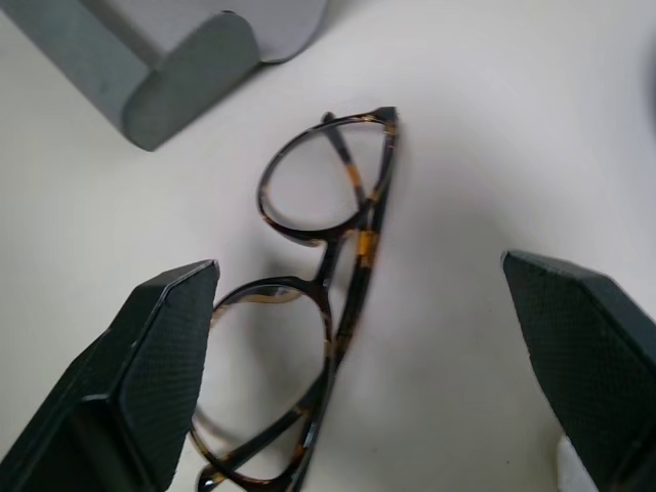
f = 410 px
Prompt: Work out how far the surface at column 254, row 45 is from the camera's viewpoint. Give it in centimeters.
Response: 15.3 centimeters

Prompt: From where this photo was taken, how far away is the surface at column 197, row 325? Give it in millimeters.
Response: 86 millimeters

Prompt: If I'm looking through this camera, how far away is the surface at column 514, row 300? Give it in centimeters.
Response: 9.7 centimeters

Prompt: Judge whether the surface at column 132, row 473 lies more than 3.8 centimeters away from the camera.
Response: yes

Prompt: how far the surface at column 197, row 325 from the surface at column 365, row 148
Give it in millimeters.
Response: 94 millimeters

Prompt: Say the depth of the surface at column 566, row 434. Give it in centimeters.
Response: 7.6 centimeters

